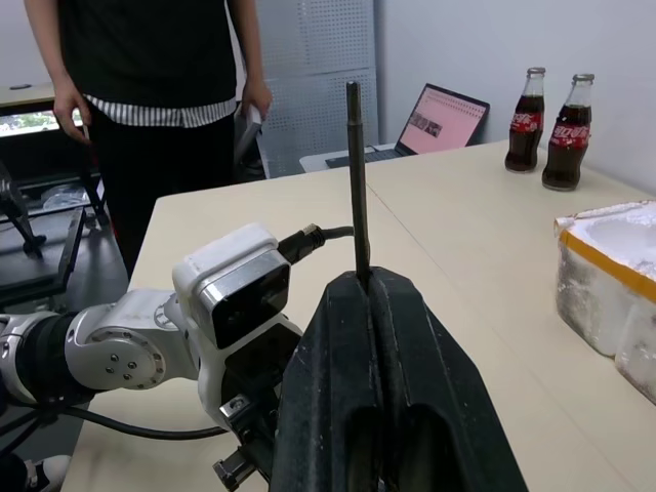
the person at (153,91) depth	887 mm
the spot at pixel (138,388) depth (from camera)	263 mm
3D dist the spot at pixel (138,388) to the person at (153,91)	803 mm
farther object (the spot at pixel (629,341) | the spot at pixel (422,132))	the spot at pixel (422,132)
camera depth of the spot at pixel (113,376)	255 mm
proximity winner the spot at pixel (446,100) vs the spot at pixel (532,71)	the spot at pixel (532,71)
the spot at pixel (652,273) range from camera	301 mm
